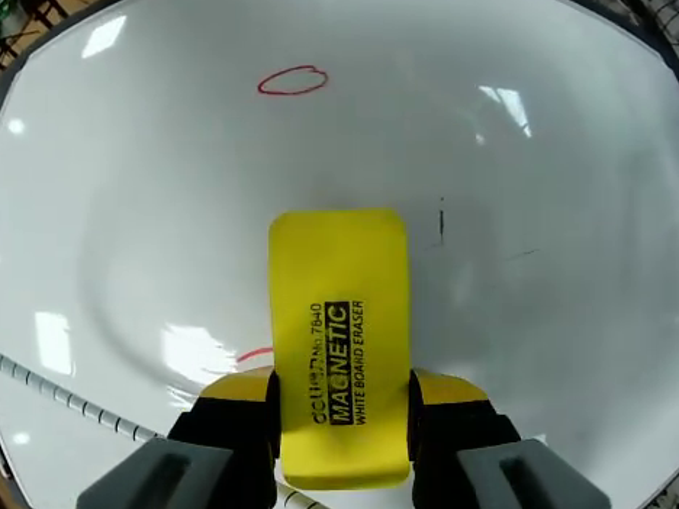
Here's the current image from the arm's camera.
[request] What's the camera depth reading for the short red curve seen at (258, 351) (cm)?
[reply] Roughly 13.7 cm.
[request] please estimate depth for the eraser seen at (340, 335)
Answer in cm.
[reply] Roughly 9.3 cm.
[request] Please report the distance between the lens and the point at (389, 115). Answer in cm.
[reply] Roughly 14.8 cm.
[request] From where this photo was taken, how far away is the point at (554, 255) (cm)?
[reply] Roughly 14.1 cm.
[request] Which has the larger distance to the camera, the point at (319, 299) or the point at (118, 251)?
[reply] The point at (118, 251).
[request] Please report the distance between the lens and the point at (389, 84). Answer in cm.
[reply] Roughly 14.9 cm.
[request] Figure out whether the point at (338, 364) or the point at (469, 312) is nearer the camera.
[reply] The point at (338, 364).
